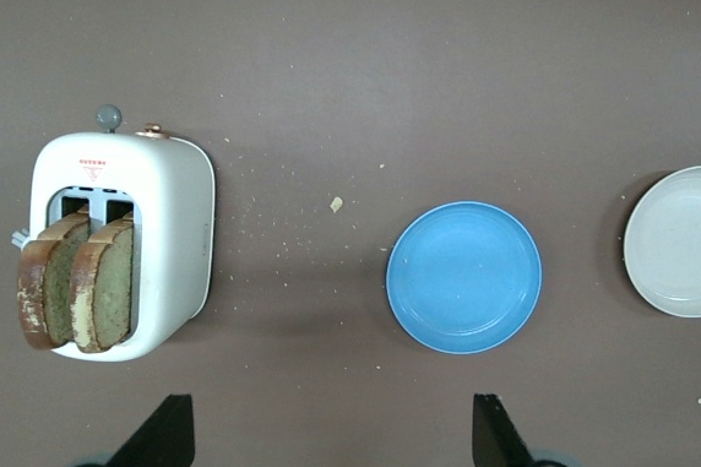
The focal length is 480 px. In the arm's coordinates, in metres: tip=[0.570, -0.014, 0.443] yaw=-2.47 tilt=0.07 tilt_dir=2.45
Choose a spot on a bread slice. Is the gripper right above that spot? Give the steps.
Bread slice: pixel (48, 255)
Spot straight below the gripper: (351, 219)
Error right in the image ≈ -0.243 m
Error up in the image ≈ 0.007 m (measured in the arm's xy plane; from this camera angle, the point appears below the landing spot)
Image right, in the arm's axes = (cos(yaw), sin(yaw)) = (cos(-2.47), sin(-2.47)) = (-0.783, -0.622)
Image up, in the arm's axes = (-sin(yaw), cos(yaw)) = (0.622, -0.783)
Move = error right · image right + error up · image up = -0.243 · (-0.783, -0.622) + 0.007 · (0.622, -0.783) = (0.195, 0.146) m
Target = tip + move = (0.570, -0.014) + (0.195, 0.146) = (0.765, 0.132) m
Length of the move = √(0.195² + 0.146²) = 0.244 m
Lined up (within 0.02 m)? 0.244 ≥ 0.02, so no
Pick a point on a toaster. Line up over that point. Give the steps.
Toaster: pixel (148, 173)
Spot straight below the gripper: (351, 219)
Error right in the image ≈ -0.186 m
Error up in the image ≈ 0.070 m
Image right, in the arm's axes = (cos(yaw), sin(yaw)) = (cos(-2.47), sin(-2.47)) = (-0.783, -0.622)
Image up, in the arm's axes = (-sin(yaw), cos(yaw)) = (0.622, -0.783)
Move = error right · image right + error up · image up = -0.186 · (-0.783, -0.622) + 0.070 · (0.622, -0.783) = (0.189, 0.061) m
Target = tip + move = (0.570, -0.014) + (0.189, 0.061) = (0.759, 0.047) m
Length of the move = √(0.189² + 0.061²) = 0.199 m
Lined up before the move (within 0.02 m)? 0.199 ≥ 0.02, so no
